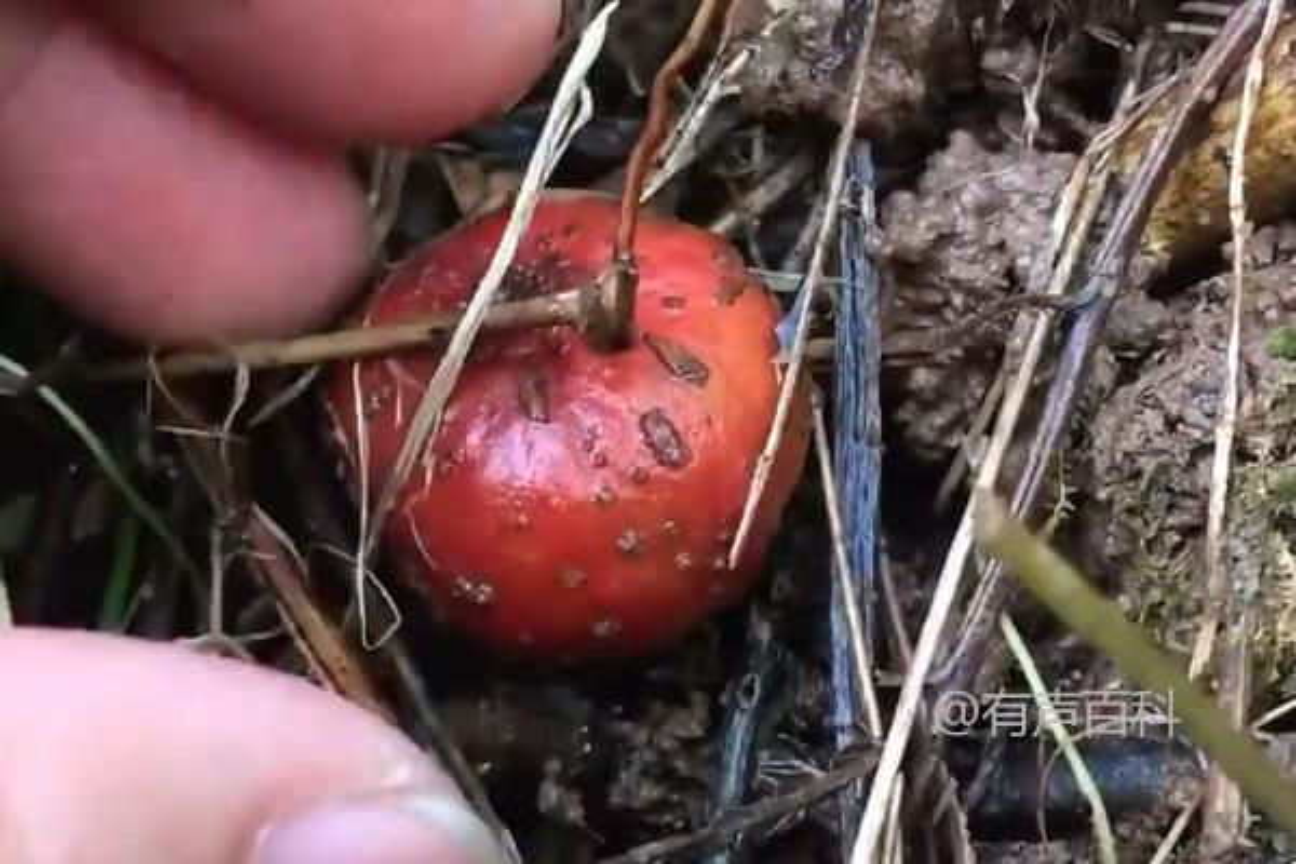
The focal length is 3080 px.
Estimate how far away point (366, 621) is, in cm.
17.5
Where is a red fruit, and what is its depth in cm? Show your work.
Pixel: (579, 441)
Edge pixels: (528, 653), (644, 217)
Size in pixels = √((644 - 528)² + (653 - 217)²) = 451 px
Physical size ≈ 2.5 cm
Distance = focal length × physical size / size in pixels = 3080 × 2.5 / 451 = 17.1 cm
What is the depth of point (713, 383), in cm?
16.9
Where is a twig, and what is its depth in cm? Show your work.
Pixel: (854, 480)
Edge pixels: (847, 849), (860, 143)
Size in pixels = √((860 - 847)² + (849 - 143)²) = 706 px
Physical size ≈ 4.0 cm
Distance = focal length × physical size / size in pixels = 3080 × 4.0 / 706 = 17.5 cm
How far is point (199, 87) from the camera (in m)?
0.189
